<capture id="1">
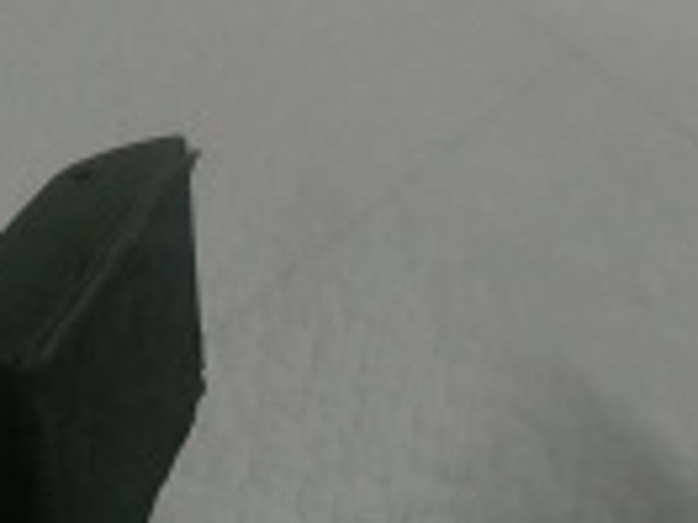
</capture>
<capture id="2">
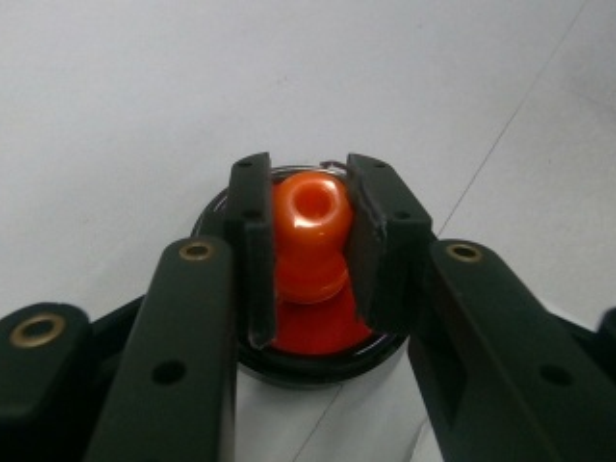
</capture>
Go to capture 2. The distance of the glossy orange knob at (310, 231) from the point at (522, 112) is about 0.14 m.
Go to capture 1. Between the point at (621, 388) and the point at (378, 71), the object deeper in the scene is the point at (378, 71).
